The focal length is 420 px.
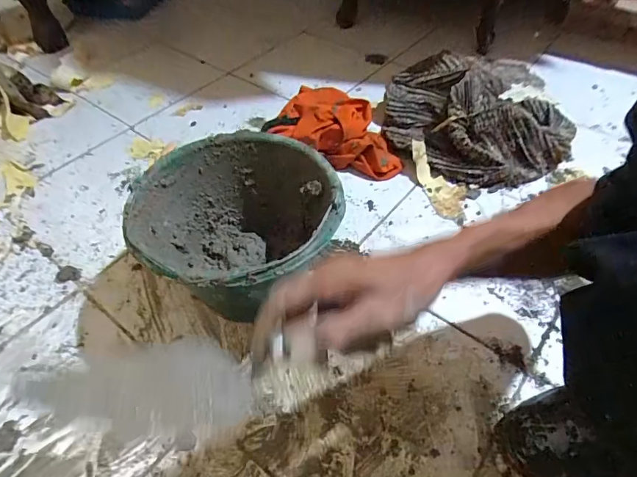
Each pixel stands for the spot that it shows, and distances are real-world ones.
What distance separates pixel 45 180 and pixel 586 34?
4.308 feet

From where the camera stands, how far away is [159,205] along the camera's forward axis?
1.901 ft

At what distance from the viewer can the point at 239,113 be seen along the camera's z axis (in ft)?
3.136

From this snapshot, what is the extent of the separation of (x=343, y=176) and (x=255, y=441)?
1.579ft

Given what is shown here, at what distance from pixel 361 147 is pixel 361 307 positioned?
0.548 m

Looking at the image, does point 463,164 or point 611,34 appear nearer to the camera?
point 463,164

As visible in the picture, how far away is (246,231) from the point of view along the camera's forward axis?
0.698 m

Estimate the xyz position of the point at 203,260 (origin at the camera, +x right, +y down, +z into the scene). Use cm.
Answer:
(-18.2, 3.4, 66.4)

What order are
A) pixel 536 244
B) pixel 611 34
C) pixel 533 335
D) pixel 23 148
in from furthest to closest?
pixel 611 34
pixel 23 148
pixel 533 335
pixel 536 244

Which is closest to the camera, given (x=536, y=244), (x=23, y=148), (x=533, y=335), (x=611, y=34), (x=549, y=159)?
(x=536, y=244)

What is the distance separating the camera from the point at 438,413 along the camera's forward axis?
52.6cm

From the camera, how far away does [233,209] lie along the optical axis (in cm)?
68.1

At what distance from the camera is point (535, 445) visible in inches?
18.27

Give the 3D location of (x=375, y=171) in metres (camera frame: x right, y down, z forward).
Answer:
(0.109, -0.130, 0.815)

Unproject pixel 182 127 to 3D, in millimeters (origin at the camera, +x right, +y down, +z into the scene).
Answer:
(-311, -255, 965)

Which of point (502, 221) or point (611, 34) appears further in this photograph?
point (611, 34)

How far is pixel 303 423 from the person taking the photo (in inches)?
20.62

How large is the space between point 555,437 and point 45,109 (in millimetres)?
1149

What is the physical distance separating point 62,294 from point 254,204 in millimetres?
335

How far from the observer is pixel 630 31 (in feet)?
3.505

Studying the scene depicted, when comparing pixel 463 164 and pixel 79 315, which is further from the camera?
pixel 463 164

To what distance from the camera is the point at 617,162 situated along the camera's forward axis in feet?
2.682

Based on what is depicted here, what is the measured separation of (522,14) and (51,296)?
132.3cm
